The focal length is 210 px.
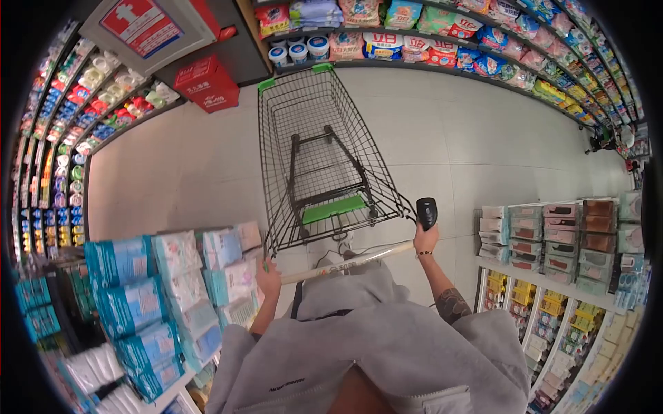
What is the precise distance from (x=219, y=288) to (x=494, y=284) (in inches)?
74.84

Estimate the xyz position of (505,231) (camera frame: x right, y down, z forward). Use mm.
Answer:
(1189, 146, 1112)

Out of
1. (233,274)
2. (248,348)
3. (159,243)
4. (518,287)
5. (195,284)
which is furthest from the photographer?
(518,287)

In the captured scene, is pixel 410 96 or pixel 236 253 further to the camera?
pixel 410 96

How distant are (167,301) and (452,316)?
2.543 ft

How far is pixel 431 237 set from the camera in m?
0.587

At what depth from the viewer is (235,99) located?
1.544 metres

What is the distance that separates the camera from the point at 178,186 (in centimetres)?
165.0

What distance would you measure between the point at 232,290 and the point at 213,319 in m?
0.166

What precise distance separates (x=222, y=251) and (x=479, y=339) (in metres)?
0.875

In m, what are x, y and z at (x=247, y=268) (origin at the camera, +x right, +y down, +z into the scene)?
(-0.395, 0.269, 0.906)

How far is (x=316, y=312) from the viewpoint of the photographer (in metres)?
0.486

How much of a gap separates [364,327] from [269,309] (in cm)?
30.8

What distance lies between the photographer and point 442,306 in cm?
43.5

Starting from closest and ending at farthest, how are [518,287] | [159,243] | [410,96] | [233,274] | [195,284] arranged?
[159,243] → [195,284] → [233,274] → [518,287] → [410,96]

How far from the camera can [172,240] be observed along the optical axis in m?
0.532

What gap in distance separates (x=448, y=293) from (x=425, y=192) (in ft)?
4.589

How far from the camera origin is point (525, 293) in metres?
0.949

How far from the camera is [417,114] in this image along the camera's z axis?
1.716 meters

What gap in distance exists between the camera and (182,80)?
1045 millimetres

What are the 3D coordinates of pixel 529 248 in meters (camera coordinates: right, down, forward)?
(1.175, 0.225, 0.852)

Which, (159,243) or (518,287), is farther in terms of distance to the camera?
(518,287)

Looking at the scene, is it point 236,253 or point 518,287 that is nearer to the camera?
point 236,253
